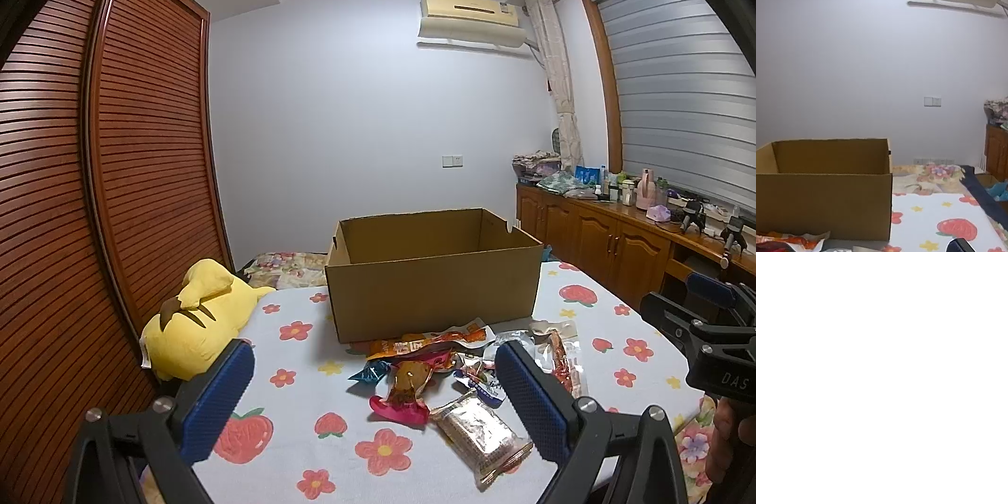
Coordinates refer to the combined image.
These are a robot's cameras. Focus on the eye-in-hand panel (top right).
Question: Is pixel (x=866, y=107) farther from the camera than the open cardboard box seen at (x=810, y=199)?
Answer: yes

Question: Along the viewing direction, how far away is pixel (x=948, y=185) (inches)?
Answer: It's 51.4in away.

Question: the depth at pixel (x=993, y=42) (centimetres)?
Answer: Around 213.6cm.

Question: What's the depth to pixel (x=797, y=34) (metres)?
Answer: It's roughly 2.105m from the lens.

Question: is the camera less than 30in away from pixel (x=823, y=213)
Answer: yes

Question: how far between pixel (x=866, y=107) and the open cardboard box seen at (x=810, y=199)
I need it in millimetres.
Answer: It comes to 1915mm.

